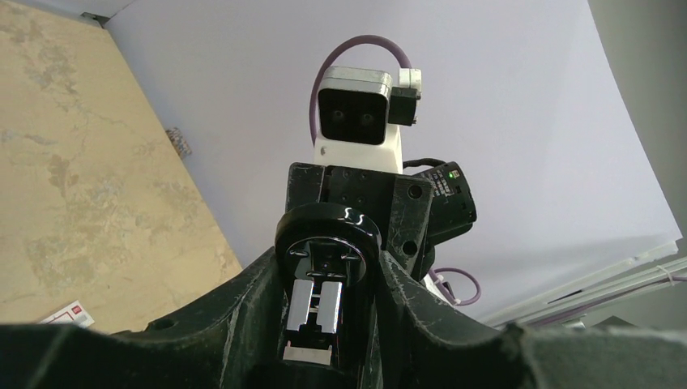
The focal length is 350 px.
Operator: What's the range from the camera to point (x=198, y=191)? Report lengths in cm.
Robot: 82.5 cm.
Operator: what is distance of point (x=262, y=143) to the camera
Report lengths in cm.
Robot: 81.4 cm.
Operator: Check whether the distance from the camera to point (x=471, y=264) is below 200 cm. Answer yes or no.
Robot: Yes.
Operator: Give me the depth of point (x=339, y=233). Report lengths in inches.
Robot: 4.3 in.
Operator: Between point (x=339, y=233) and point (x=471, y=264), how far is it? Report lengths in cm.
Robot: 78.7 cm.
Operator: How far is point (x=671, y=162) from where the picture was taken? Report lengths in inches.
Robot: 33.7 in.
